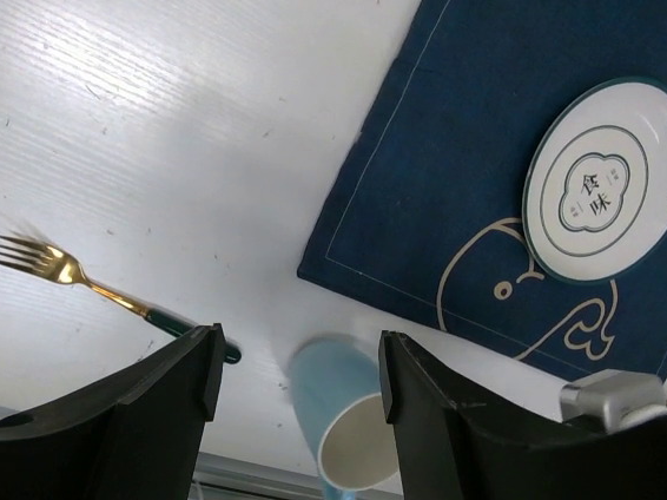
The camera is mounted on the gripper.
Is the placemat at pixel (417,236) to the gripper's left or to its right? Tell me briefly. Answer: My answer: right.
Is the fork to the gripper's left or to its right? Tell me briefly. Answer: My answer: left.
Is the plate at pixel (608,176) to the gripper's left or to its right? Tell me briefly. Answer: My answer: right.
Is the light blue mug to the gripper's left or to its right? Tell me briefly. Answer: My answer: right.
